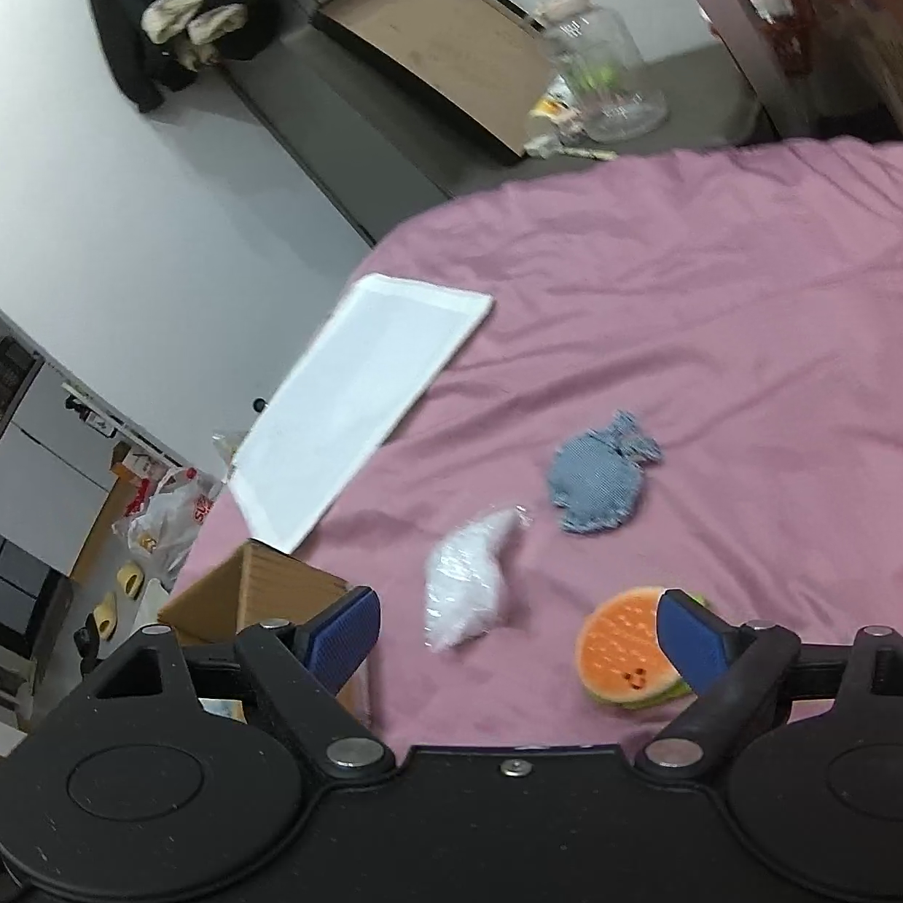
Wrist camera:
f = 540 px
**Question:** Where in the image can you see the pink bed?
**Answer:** x=793, y=349

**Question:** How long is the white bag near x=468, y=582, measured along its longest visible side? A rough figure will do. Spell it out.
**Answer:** eight centimetres

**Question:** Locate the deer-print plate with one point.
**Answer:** can't see any deer-print plate

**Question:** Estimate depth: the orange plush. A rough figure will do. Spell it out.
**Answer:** twenty-two centimetres

